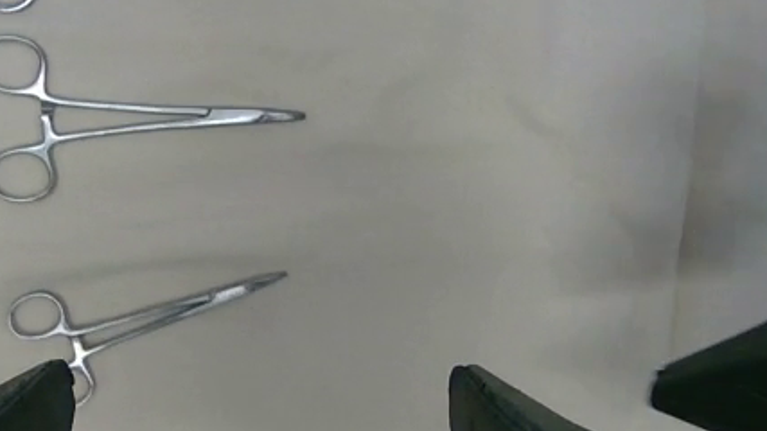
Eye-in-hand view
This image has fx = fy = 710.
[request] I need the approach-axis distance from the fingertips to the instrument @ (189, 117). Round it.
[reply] 18 cm.
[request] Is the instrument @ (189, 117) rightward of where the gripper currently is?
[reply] No.
